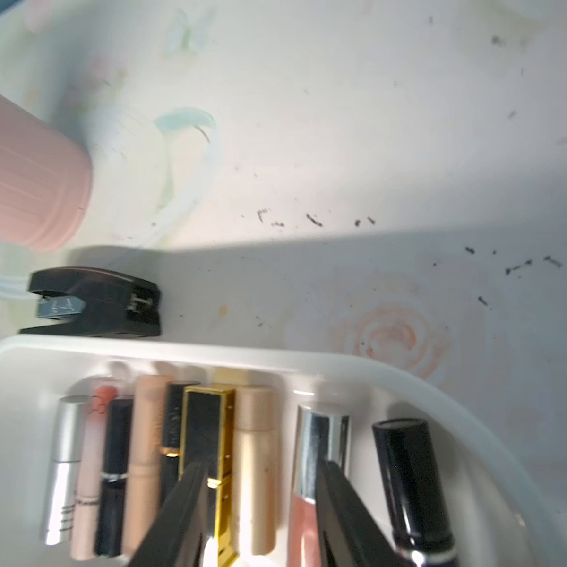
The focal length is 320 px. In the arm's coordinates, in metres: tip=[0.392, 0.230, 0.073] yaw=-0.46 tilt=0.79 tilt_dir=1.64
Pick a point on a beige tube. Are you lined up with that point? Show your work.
Beige tube: pixel (256, 473)
Where the gripper would land if it went straight down: (293, 447)
Gap right in the image: about -0.017 m
Gap up in the image: about -0.012 m
Image right, in the arm's axes = (cos(yaw), sin(yaw)) = (cos(-0.46), sin(-0.46)) = (0.896, -0.444)
Image up, in the arm's axes = (-sin(yaw), cos(yaw)) = (0.444, 0.896)
Move = gap right * image right + gap up * image up = -0.017 * (0.896, -0.444) + (-0.012) * (0.444, 0.896) = (-0.021, -0.003) m
New position = tip + move = (0.392, 0.230) + (-0.021, -0.003) = (0.371, 0.227) m
Length of the move = sqrt((-0.021)^2 + (-0.003)^2) = 0.021 m
Lined up (within 0.02 m)? 0.021 >= 0.02, so no
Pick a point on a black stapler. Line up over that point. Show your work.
Black stapler: pixel (102, 302)
Where the gripper would land if it went straight down: (293, 447)
Gap right in the image: about -0.118 m
Gap up in the image: about 0.061 m
Image right, in the arm's axes = (cos(yaw), sin(yaw)) = (cos(-0.46), sin(-0.46)) = (0.896, -0.444)
Image up, in the arm's axes = (-sin(yaw), cos(yaw)) = (0.444, 0.896)
Move = gap right * image right + gap up * image up = -0.118 * (0.896, -0.444) + 0.061 * (0.444, 0.896) = (-0.079, 0.107) m
New position = tip + move = (0.392, 0.230) + (-0.079, 0.107) = (0.313, 0.337) m
Length of the move = sqrt((-0.079)^2 + 0.107^2) = 0.133 m
Already lined up (within 0.02 m)? 0.133 >= 0.02, so no
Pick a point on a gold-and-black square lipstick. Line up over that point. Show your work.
Gold-and-black square lipstick: pixel (209, 404)
Where the gripper would land if it went straight down: (293, 447)
Gap right in the image: about -0.038 m
Gap up in the image: about 0.013 m
Image right, in the arm's axes = (cos(yaw), sin(yaw)) = (cos(-0.46), sin(-0.46)) = (0.896, -0.444)
Image up, in the arm's axes = (-sin(yaw), cos(yaw)) = (0.444, 0.896)
Move = gap right * image right + gap up * image up = -0.038 * (0.896, -0.444) + 0.013 * (0.444, 0.896) = (-0.028, 0.029) m
New position = tip + move = (0.392, 0.230) + (-0.028, 0.029) = (0.364, 0.259) m
Length of the move = sqrt((-0.028)^2 + 0.029^2) = 0.040 m
Already lined up (within 0.02 m)? 0.040 >= 0.02, so no
